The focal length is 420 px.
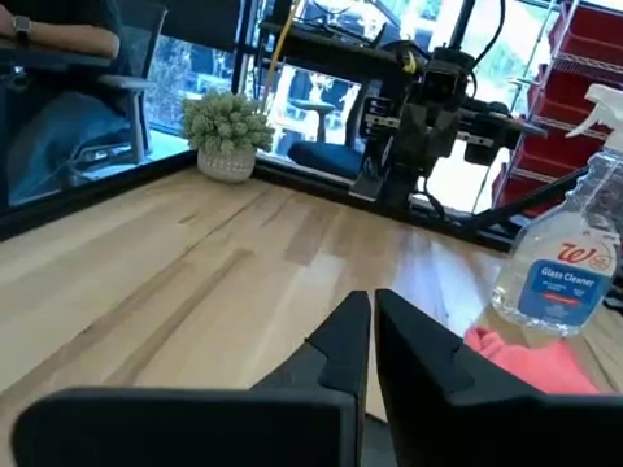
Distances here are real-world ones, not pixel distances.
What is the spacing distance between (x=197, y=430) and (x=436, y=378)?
0.037m

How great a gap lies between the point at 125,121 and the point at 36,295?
1.469 m

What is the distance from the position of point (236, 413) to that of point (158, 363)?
31.5 centimetres

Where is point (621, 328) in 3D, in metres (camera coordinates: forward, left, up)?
(0.566, -0.438, -0.135)

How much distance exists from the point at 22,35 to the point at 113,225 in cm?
121.0

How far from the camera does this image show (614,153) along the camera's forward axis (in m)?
0.440

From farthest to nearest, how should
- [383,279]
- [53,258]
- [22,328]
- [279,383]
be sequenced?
[383,279], [53,258], [22,328], [279,383]

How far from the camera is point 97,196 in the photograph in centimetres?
54.1

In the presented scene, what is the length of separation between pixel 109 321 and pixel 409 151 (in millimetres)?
513

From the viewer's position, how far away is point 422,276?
55.6cm

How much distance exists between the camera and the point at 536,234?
489 mm

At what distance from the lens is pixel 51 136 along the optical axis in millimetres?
1464

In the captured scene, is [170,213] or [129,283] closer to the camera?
[129,283]

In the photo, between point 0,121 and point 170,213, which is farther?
point 0,121

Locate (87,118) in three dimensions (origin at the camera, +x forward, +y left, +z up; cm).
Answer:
(155.5, 80.6, 41.4)

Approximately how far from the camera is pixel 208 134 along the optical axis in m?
0.675

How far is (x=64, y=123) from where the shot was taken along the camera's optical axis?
58.68 inches

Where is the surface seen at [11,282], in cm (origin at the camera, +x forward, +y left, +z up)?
(36.5, 25.3, -4.1)

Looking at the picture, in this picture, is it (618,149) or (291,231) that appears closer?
(618,149)

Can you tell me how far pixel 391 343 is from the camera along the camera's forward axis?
8.9 centimetres

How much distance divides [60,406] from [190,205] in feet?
1.882

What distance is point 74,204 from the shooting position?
19.85 inches

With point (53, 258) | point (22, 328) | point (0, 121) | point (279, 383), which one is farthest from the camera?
point (0, 121)
